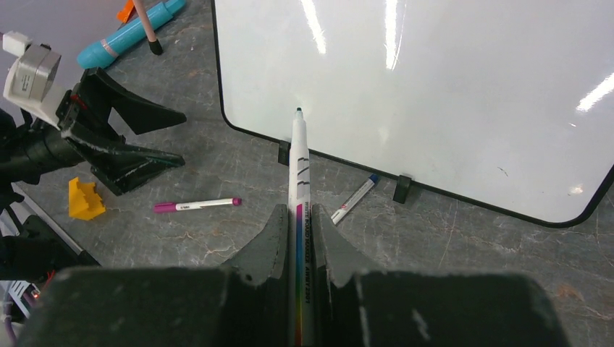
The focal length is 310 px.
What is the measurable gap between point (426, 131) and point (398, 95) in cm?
4.4

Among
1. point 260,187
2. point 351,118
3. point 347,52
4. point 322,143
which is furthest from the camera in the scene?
point 260,187

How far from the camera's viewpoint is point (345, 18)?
0.978 ft

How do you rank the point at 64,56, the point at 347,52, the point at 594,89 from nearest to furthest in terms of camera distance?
the point at 594,89 < the point at 347,52 < the point at 64,56

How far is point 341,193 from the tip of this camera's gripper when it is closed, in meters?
0.24

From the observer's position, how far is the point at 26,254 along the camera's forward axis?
449 mm

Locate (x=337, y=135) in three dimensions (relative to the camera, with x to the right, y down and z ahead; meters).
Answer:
(0.036, -0.045, 0.358)

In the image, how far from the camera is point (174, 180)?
18.66 inches

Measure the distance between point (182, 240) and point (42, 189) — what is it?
347 millimetres

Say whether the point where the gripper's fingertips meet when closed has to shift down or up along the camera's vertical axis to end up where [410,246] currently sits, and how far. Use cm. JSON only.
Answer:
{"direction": "down", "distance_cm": 6.0}

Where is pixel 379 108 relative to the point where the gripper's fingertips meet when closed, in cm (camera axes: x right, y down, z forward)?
(7.6, -8.4, 16.9)

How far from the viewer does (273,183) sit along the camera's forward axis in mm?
417

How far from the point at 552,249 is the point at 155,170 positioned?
0.43 m

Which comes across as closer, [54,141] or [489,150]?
[489,150]

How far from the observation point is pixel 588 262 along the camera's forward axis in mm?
285

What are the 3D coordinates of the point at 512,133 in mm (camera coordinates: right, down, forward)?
(178, -36, 266)

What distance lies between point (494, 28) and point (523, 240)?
0.20 metres

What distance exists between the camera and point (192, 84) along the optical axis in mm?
529

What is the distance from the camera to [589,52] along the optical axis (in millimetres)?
221

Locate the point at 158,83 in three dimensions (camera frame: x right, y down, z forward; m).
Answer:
(-0.265, -0.164, 0.558)

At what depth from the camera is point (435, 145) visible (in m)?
0.30

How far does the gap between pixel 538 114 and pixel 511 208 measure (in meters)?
0.09

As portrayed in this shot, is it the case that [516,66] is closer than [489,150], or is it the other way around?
[516,66]

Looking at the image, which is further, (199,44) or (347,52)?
(199,44)

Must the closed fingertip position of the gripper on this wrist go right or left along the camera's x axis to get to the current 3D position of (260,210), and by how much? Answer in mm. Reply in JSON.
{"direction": "left", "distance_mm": 58}

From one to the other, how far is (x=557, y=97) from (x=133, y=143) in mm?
567

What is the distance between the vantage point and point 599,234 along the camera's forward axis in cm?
28.8
